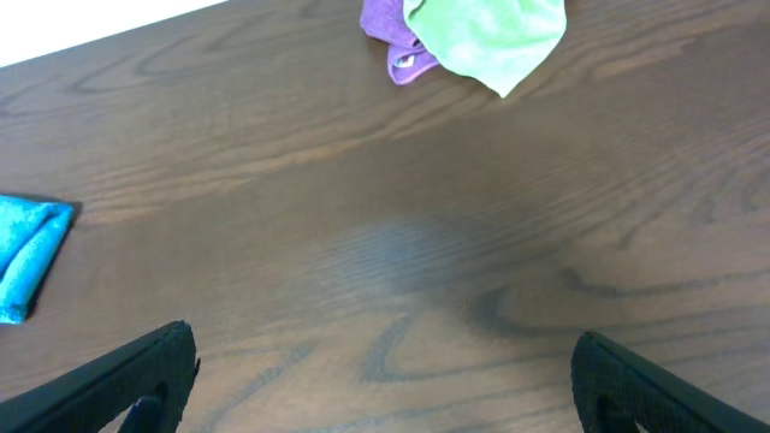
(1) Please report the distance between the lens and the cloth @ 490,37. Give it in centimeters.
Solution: 41.9 cm.
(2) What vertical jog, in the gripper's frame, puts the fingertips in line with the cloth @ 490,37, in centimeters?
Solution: Up: 7.1 cm.
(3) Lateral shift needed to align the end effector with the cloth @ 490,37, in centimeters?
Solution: Right: 11.4 cm.
